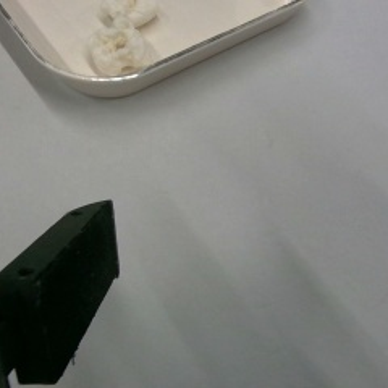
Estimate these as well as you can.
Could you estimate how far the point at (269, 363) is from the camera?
~11.6 centimetres

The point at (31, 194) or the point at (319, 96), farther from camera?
the point at (319, 96)

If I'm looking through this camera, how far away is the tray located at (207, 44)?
~14.8 centimetres

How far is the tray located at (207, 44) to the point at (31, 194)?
~9.2 centimetres

